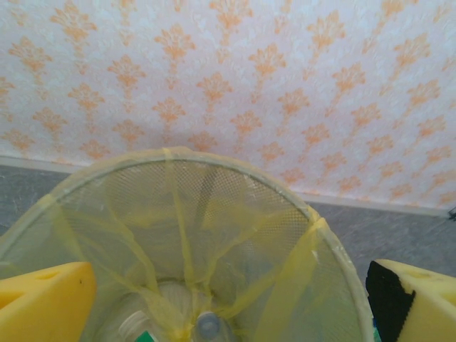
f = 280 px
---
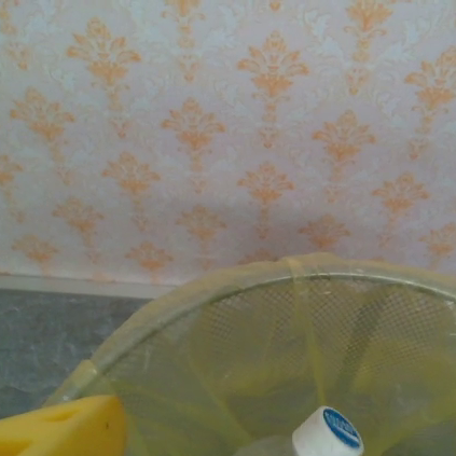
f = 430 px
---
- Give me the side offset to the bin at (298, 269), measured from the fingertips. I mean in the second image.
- right by 0.5 cm
